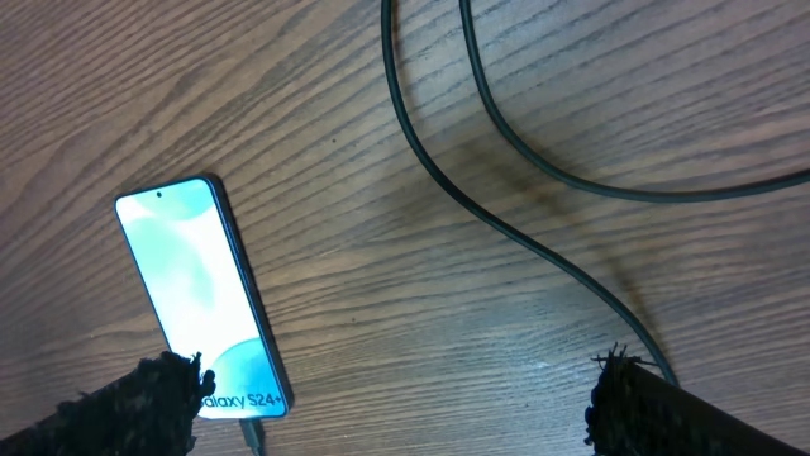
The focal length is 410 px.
Query: Relative to my fingertips, how far to the side is the phone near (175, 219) (centimeters)?
Result: 13.4 cm to the left
Query: How much reach is still needed along the approach axis to get level with the phone (centimeters)?
Result: about 14.7 cm
